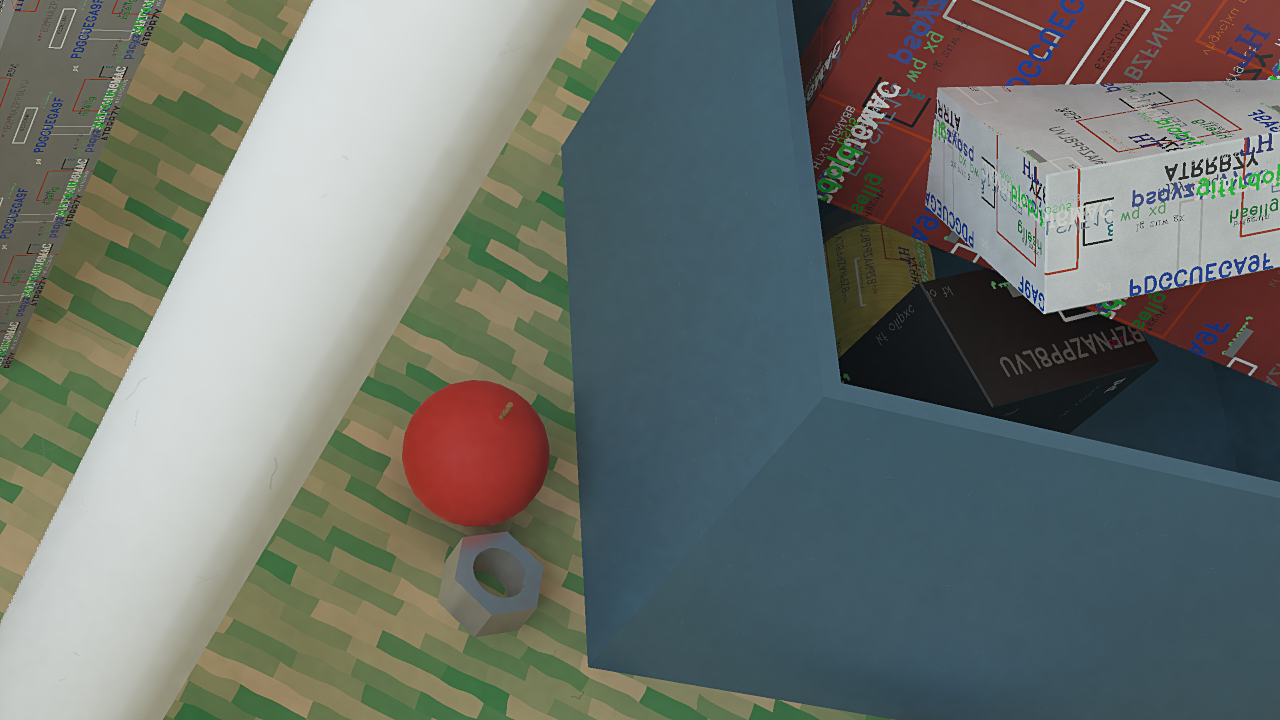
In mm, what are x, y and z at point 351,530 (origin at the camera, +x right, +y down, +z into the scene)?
(-125, 74, 1077)

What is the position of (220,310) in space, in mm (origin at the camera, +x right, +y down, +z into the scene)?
(-105, -12, 620)

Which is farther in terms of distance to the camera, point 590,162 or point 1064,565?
point 590,162

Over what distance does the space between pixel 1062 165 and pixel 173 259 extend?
404 millimetres

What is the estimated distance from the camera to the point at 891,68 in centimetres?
105.5

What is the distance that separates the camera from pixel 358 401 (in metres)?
1.12

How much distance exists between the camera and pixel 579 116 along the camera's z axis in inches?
50.53

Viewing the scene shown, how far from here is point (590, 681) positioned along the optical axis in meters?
1.09

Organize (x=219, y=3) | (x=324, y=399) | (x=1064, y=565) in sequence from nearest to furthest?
(x=324, y=399), (x=1064, y=565), (x=219, y=3)

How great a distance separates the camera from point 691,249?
3.540ft

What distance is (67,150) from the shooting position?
0.93m

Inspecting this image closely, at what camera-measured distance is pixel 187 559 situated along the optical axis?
67.3 cm

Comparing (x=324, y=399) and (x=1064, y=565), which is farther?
(x=1064, y=565)

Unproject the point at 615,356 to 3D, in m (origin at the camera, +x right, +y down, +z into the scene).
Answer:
(-0.011, -0.002, 1.136)

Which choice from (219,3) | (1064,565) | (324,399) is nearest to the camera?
(324,399)

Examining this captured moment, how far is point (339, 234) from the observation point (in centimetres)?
59.3

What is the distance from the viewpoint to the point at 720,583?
1.04 meters

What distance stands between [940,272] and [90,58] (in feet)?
1.87

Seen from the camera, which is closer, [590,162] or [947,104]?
[947,104]

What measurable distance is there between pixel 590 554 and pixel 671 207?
160 mm

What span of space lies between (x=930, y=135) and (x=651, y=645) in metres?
0.25

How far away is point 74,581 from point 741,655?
0.45 meters

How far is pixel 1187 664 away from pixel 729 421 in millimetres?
265
